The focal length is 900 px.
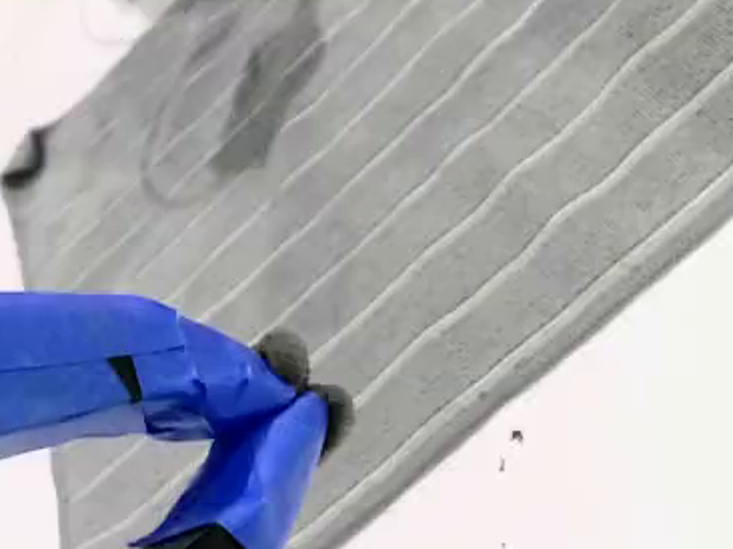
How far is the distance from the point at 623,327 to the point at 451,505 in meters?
0.062

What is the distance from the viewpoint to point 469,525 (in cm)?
22.3

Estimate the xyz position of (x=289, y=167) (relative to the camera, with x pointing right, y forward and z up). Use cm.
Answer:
(-2.7, 32.0, 3.8)

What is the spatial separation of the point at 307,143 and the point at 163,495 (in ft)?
0.422

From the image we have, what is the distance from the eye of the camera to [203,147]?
0.356 metres

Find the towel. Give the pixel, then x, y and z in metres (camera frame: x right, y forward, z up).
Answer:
[497, 131], at (0.039, 0.271, 0.043)

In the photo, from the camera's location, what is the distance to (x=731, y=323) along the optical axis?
0.207 meters

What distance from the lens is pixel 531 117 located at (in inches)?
10.48

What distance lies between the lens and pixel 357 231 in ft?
0.942

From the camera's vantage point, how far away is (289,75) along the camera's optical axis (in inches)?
13.50

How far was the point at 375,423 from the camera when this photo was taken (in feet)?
0.823

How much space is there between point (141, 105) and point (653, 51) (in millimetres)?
228

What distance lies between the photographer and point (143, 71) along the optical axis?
40.7 cm

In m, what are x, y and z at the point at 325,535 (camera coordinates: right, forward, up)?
(-0.011, 0.245, -0.071)

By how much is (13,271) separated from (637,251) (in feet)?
0.919

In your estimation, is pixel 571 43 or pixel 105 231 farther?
pixel 105 231

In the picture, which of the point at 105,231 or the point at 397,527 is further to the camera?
the point at 105,231
